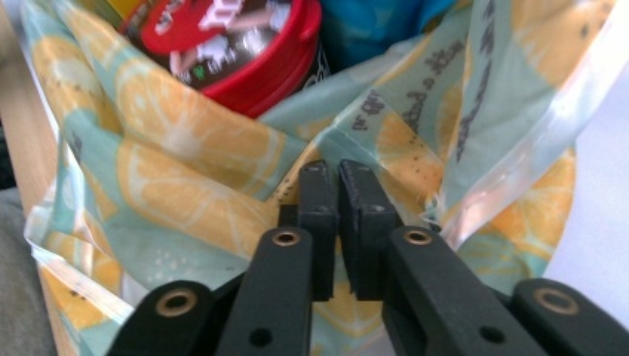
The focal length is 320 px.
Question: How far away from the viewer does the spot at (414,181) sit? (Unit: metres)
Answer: 0.096 metres from the camera.

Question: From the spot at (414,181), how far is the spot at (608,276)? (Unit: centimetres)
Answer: I get 7.2 centimetres.

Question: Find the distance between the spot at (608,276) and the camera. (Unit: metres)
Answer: Roughly 0.103 metres.

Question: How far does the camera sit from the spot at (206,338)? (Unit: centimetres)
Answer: Maybe 5.3 centimetres.

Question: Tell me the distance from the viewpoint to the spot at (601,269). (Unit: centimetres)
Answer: Close to 10.4 centimetres.

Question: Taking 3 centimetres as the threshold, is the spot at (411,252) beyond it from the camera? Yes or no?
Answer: Yes

